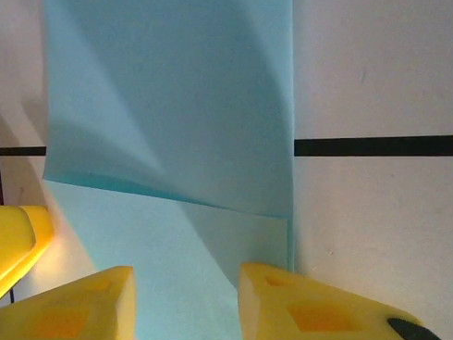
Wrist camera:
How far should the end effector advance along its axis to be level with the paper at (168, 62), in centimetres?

3.9 cm or so.

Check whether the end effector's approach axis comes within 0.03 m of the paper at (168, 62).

no

